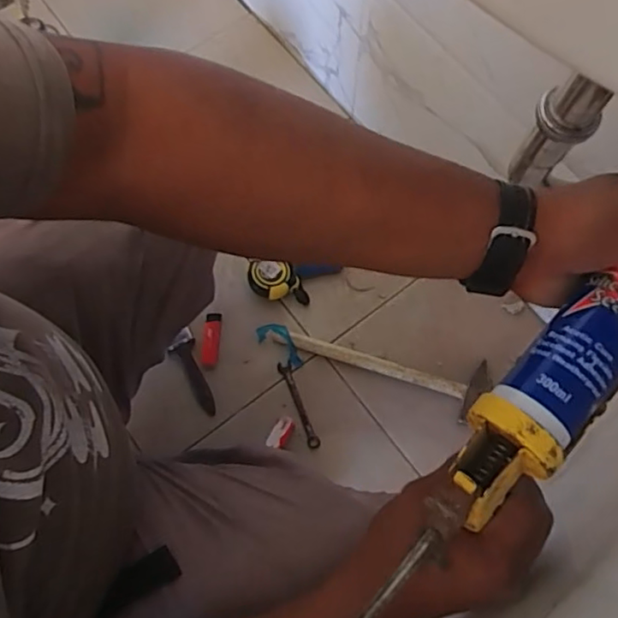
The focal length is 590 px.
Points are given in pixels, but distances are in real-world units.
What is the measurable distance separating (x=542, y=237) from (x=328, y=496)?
10.26 inches

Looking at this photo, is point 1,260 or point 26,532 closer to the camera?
point 26,532

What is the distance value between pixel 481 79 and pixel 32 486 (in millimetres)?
663

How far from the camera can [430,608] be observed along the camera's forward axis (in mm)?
356

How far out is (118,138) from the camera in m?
0.288

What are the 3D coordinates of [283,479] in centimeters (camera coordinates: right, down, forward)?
(-2.1, 14.3, 49.0)

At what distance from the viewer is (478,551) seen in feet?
1.120

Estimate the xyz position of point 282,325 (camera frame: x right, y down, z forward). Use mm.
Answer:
(-40, 26, 902)

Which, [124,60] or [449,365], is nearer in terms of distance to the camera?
[124,60]

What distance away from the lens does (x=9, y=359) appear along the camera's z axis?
0.358m

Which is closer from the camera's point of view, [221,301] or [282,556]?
[282,556]

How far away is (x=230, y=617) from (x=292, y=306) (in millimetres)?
562

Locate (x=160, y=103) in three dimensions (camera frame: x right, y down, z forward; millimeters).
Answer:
(-73, -101, 289)

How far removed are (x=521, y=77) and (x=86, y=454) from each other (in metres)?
0.616

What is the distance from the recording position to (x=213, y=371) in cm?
90.3

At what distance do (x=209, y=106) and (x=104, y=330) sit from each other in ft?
1.013

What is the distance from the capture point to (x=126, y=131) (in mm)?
287

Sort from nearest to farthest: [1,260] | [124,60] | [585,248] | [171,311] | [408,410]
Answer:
[124,60], [585,248], [1,260], [171,311], [408,410]

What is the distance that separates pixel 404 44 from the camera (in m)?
0.778

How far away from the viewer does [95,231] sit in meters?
0.518

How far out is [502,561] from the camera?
1.105 ft

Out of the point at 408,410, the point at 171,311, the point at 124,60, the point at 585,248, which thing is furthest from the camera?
the point at 408,410

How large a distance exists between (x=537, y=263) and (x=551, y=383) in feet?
0.228
